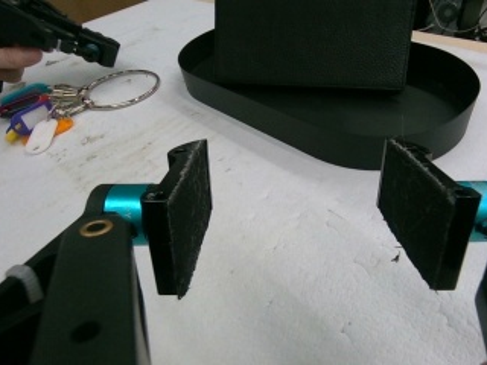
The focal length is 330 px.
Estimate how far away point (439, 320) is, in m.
0.15
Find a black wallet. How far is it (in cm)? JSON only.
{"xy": [315, 43], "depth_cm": 29.8}
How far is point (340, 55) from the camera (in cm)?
29.3
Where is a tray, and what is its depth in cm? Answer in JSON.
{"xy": [353, 123], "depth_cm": 27.3}
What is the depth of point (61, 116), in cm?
33.0
